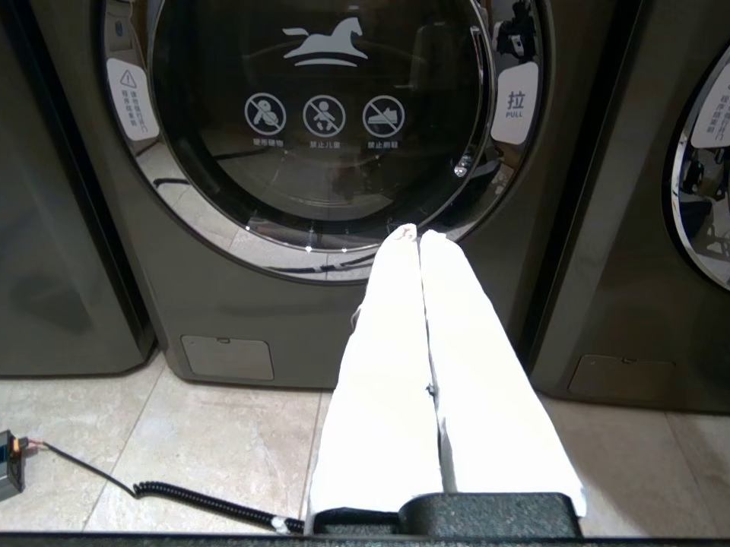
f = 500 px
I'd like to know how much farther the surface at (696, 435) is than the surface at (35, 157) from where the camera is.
Around 19.6 cm
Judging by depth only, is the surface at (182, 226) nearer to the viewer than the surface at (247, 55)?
No
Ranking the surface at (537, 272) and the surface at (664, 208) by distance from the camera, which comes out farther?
The surface at (537, 272)
